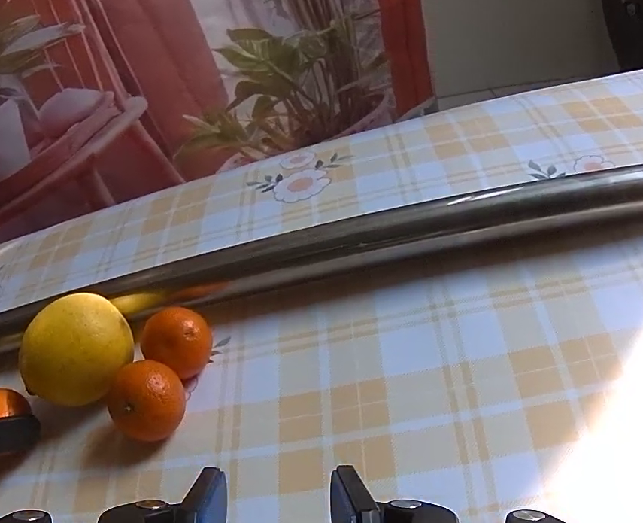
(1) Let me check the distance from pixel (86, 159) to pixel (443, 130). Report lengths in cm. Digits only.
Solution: 48.7
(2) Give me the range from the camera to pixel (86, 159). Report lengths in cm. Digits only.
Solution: 68.0
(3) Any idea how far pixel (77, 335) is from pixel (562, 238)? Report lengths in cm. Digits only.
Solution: 25.3
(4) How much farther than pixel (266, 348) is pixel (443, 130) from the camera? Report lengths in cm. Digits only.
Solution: 11.1
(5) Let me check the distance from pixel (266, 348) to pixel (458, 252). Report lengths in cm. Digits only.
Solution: 11.1
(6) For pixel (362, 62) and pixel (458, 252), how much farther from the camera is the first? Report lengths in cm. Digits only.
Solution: 57.9
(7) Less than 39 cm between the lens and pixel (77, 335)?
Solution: Yes
